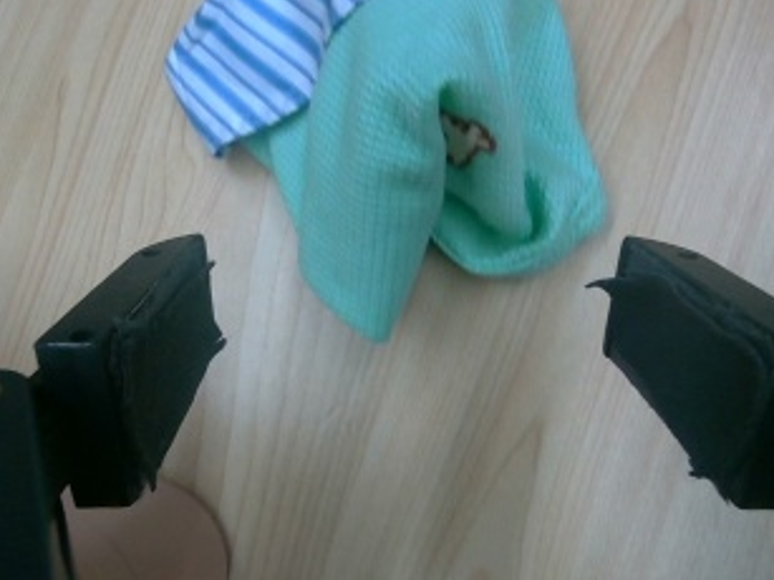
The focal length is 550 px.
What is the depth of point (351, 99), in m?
0.141
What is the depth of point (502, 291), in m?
0.182
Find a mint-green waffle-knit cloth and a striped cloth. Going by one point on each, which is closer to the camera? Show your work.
Mint-green waffle-knit cloth: at (450, 46), depth ≈ 13.0 cm
Striped cloth: at (250, 46), depth ≈ 19.0 cm
Comparison: 13.0 < 19.0
Closer: mint-green waffle-knit cloth
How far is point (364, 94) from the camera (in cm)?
13.3
